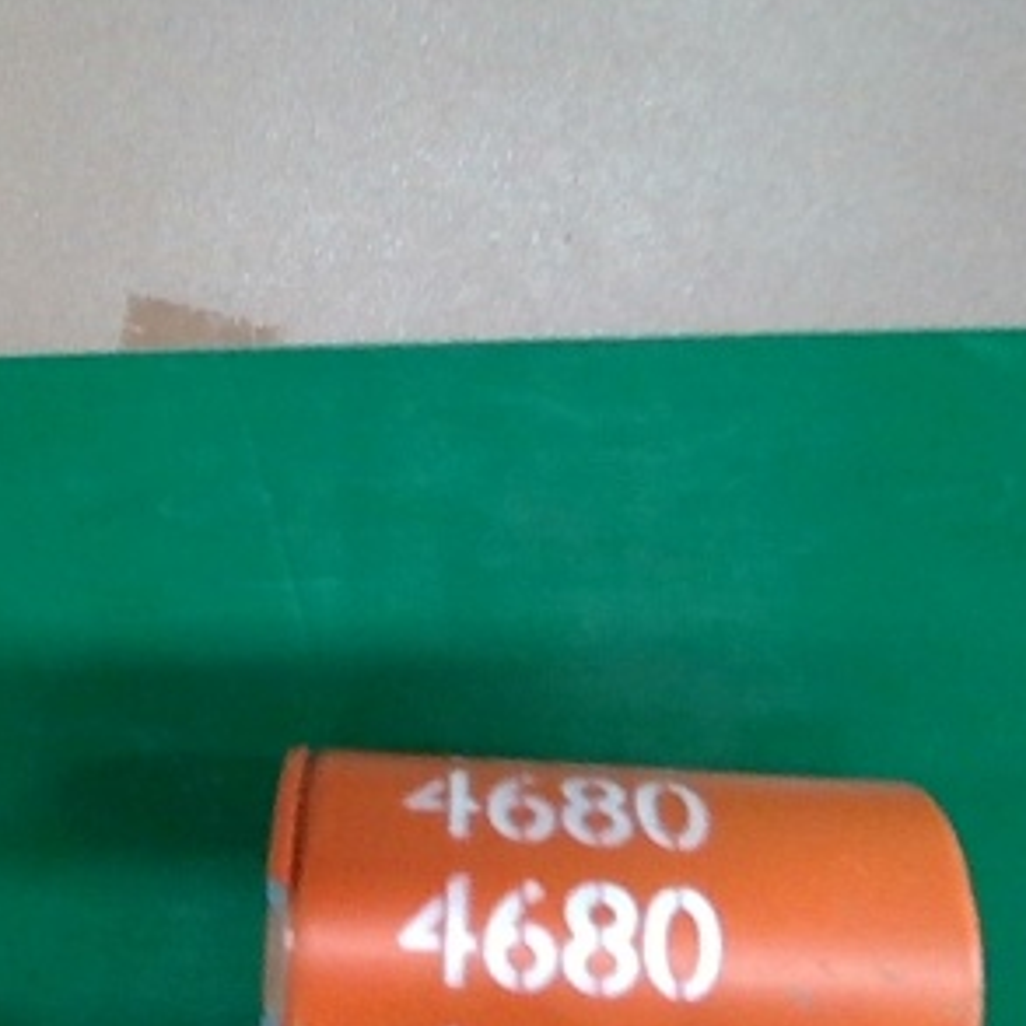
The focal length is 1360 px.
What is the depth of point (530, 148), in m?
0.242
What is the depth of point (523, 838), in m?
0.147
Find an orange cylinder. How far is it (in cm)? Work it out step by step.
Location: (523, 943)
Opposite edges: (270, 928), (983, 971)
Apparent size = sqrt((983 - 270)^2 + (971 - 928)^2) = 714 px
Real size: about 7.5 cm
Depth = focal length * real size / apparent size = 1360 * 7.5 / 714 = 14.3 cm
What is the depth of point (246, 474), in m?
0.183
